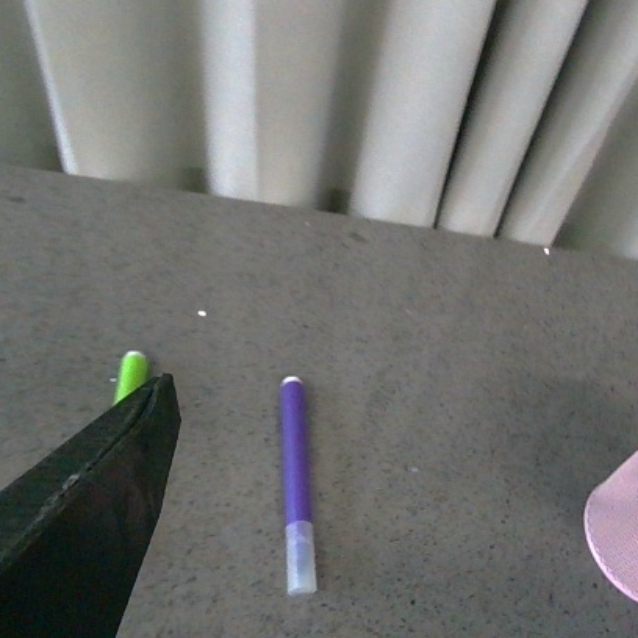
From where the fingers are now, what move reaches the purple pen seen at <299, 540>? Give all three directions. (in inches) 1.8 in to the left, 9.1 in down and 5.7 in forward, gripper frame.
